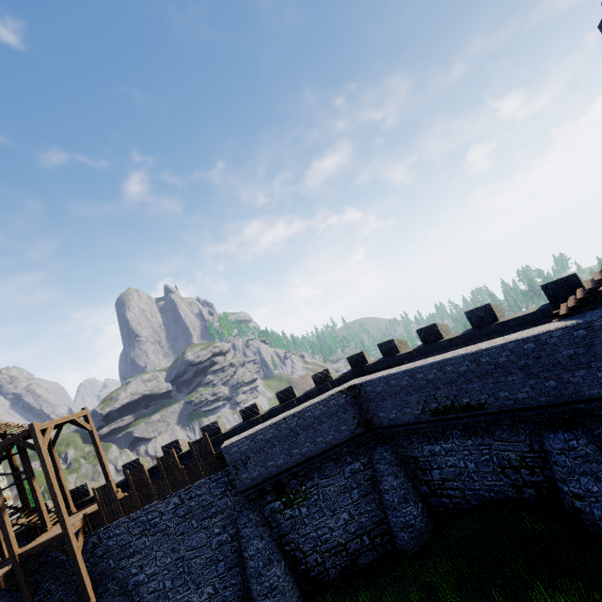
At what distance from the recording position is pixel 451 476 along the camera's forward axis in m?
14.8

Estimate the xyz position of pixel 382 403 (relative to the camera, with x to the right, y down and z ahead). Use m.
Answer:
(4.32, 5.42, 15.99)

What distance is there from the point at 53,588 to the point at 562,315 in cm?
2817

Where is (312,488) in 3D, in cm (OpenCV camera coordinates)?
(66, 1061, 1702)

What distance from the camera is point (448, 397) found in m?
13.6

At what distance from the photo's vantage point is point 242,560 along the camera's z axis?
54.3ft

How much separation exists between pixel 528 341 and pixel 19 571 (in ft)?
87.8

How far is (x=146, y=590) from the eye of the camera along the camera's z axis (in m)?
16.6

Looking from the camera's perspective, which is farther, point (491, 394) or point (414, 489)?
point (414, 489)

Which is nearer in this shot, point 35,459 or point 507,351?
point 507,351

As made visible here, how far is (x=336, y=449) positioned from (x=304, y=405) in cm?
292

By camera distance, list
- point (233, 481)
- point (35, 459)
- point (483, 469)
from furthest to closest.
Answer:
point (35, 459)
point (233, 481)
point (483, 469)

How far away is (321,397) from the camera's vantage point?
17469 mm

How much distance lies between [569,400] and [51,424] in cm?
2544

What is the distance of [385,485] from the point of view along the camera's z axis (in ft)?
52.6

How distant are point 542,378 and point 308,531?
14.3m

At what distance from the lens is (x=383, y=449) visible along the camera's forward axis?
54.6 feet

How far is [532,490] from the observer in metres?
12.5

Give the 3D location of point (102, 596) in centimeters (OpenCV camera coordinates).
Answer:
(-1066, 1585, 1612)

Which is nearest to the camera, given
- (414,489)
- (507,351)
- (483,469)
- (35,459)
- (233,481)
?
(507,351)

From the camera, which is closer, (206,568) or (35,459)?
(206,568)

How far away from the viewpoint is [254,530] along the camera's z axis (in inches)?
639

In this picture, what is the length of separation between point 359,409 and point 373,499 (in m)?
5.06
